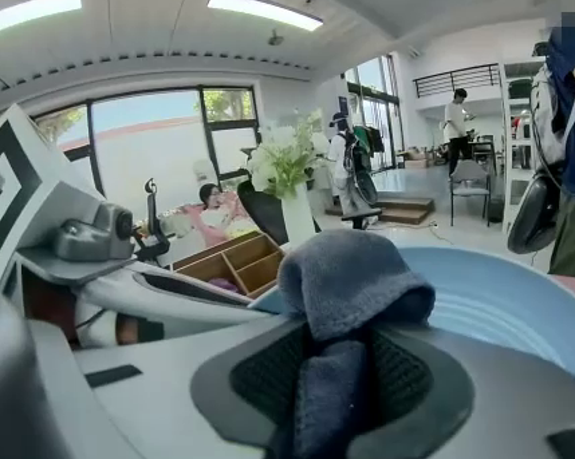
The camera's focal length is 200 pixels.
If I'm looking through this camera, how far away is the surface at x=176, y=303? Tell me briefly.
I'd say 0.09 m.
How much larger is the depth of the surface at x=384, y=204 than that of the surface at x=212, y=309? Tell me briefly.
Something like 2.90 m.
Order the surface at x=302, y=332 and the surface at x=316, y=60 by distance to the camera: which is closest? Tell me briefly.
The surface at x=302, y=332, by the look of it.
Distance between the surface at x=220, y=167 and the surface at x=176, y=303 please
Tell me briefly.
Somewhere around 3.63 m.
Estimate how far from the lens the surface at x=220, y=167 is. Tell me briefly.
It's roughly 3.39 m from the lens.
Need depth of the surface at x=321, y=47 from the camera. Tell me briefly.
I'd estimate 2.67 m.
